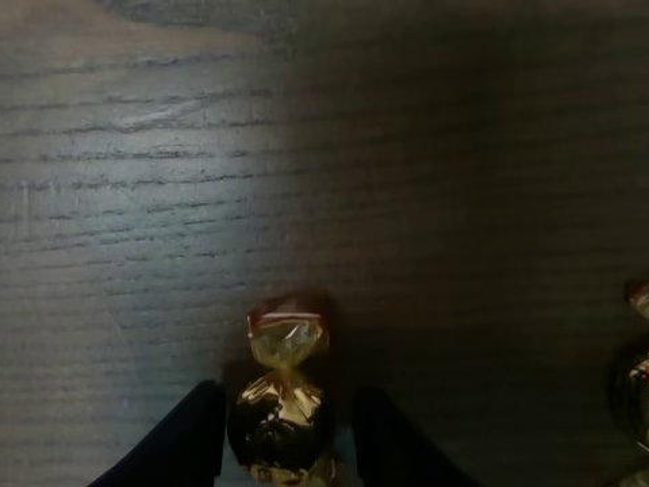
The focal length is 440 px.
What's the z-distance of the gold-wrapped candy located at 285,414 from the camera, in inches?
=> About 3.4 in from the camera.
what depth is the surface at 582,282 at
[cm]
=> Around 10.1 cm.
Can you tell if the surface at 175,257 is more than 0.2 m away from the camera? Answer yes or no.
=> No.
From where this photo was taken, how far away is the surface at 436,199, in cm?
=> Around 9.7 cm.
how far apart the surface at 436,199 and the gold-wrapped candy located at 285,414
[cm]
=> It comes to 5.4 cm.
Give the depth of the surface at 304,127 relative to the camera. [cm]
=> Depth: 9.3 cm.
